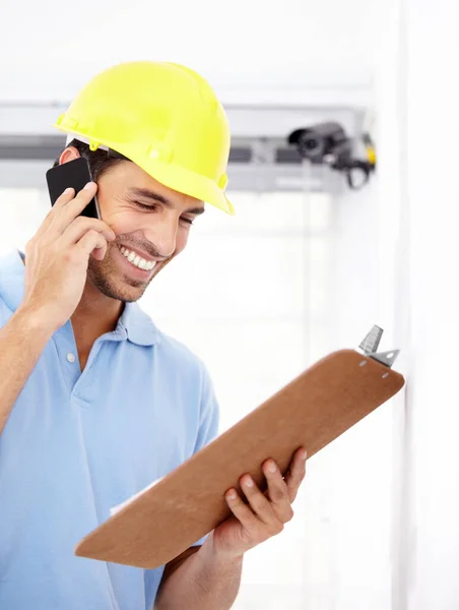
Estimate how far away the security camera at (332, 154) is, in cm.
253.5
